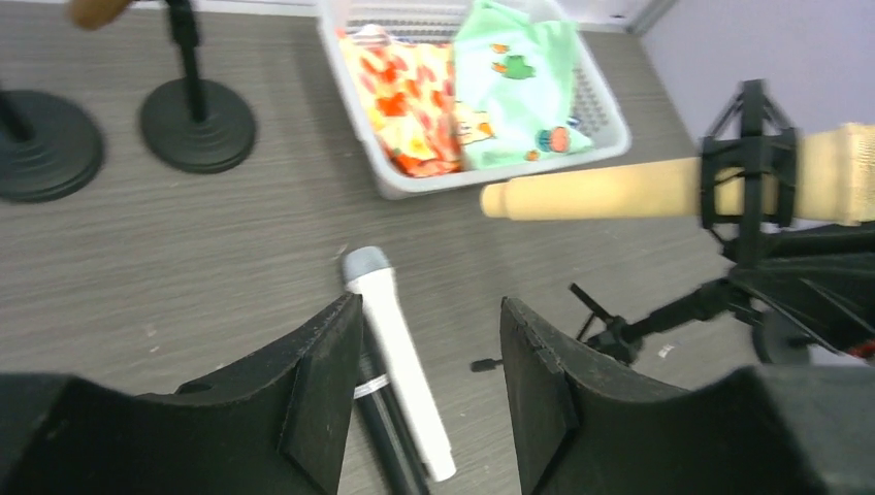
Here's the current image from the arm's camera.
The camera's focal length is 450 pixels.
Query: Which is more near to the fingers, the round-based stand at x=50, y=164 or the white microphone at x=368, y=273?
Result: The white microphone.
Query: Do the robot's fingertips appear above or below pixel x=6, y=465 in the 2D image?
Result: Above.
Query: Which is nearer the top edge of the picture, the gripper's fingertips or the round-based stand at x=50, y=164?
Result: The round-based stand at x=50, y=164.
